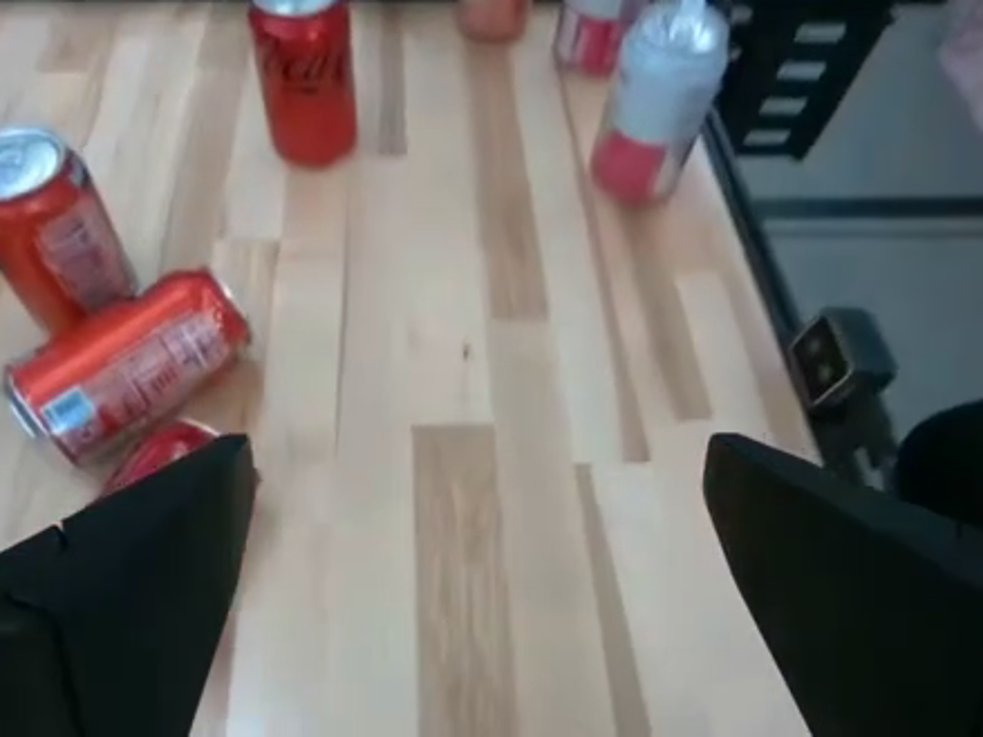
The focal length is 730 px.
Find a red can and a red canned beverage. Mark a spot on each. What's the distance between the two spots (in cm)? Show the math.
Red can: at (301, 10), depth ≈ 44.2 cm
Red canned beverage: at (186, 426), depth ≈ 34.3 cm
Gap in the image plane ≈ 24.6 cm
Depth gap = 44.2 − 34.3 = 9.9 cm
Straight-line distance = √(gap in the image plane² + depth gap²) = √(24.6² + 9.9²) = 26.5 cm
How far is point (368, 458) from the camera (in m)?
0.400
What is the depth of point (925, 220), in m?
1.909
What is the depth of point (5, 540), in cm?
36.1
